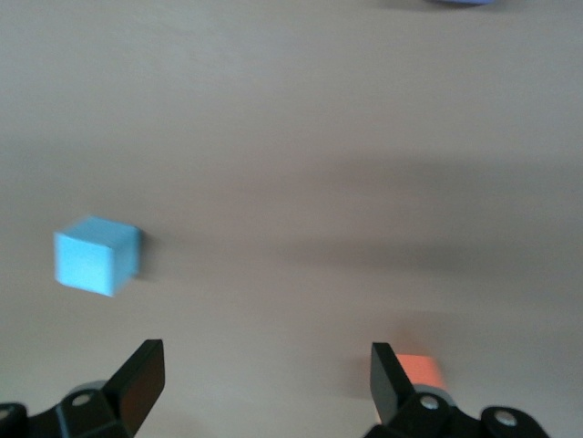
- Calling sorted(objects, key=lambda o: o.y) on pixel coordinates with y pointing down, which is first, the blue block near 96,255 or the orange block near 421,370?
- the blue block
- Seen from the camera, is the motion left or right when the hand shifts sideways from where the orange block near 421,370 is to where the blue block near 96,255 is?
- left
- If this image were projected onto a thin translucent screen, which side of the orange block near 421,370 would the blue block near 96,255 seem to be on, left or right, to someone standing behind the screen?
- right
